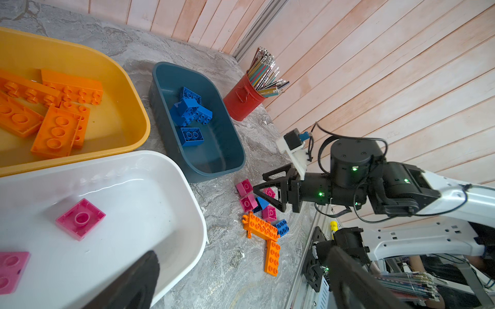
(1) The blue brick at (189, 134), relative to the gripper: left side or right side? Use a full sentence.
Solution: To bring the tool in line with the blue brick at (189, 134), nudge it left.
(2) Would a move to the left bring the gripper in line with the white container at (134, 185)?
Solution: yes
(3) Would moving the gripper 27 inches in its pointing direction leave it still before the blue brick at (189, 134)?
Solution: no
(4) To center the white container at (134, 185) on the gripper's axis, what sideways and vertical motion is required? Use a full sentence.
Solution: The alignment correction needed for the white container at (134, 185) in the gripper's own frame is 0.167 metres left and 0.070 metres down.
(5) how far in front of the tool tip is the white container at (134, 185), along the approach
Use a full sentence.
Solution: In the gripper's forward direction, the gap from the tips to the white container at (134, 185) measures 0.168 metres.
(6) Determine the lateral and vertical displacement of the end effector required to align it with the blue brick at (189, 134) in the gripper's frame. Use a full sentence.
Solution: The sideways and vertical offset from the gripper's axis to the blue brick at (189, 134) is 0.109 metres left and 0.037 metres down.
